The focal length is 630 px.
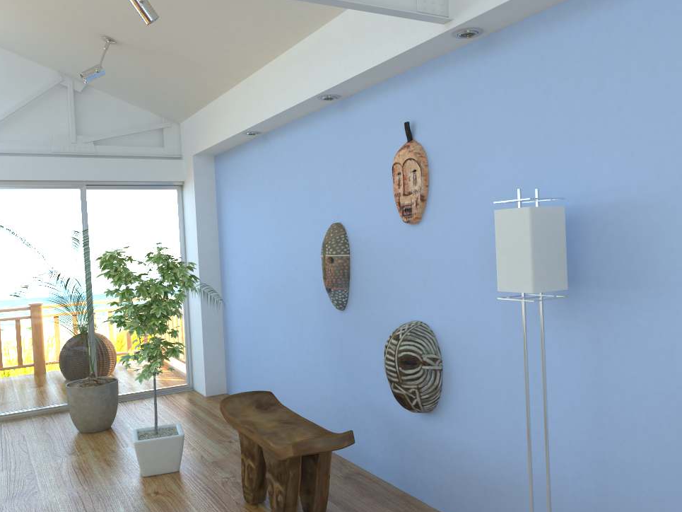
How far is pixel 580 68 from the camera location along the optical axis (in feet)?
7.38

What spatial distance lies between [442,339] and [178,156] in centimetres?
380

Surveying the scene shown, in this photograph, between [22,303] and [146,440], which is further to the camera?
[22,303]

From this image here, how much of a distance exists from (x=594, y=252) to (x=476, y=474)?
1214mm

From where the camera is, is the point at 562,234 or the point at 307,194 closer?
the point at 562,234

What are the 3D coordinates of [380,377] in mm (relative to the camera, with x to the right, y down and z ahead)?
(222, 680, 3514)

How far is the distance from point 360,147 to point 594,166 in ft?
5.20

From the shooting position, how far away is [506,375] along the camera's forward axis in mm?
2655

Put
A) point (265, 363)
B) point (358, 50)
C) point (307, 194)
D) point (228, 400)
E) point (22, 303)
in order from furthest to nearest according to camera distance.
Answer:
point (22, 303), point (265, 363), point (307, 194), point (228, 400), point (358, 50)

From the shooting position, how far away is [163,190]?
597 cm

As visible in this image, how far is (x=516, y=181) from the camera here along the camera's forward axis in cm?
255

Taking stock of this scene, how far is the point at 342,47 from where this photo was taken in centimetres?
329

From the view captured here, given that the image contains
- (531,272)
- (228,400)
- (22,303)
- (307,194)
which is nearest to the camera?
(531,272)

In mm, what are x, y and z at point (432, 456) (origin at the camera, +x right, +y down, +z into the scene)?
(460, 1003, 3131)

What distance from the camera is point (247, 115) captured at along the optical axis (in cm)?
450

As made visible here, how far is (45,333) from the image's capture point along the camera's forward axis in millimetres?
5415

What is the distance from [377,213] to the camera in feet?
11.3

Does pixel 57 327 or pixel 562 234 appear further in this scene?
pixel 57 327

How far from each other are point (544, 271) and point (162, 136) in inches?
181

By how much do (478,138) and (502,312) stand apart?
30.0 inches

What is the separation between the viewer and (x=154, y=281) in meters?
3.78

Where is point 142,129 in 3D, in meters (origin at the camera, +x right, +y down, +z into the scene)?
(-1.83, -1.16, 5.79)

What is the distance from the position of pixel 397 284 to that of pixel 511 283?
1112 mm
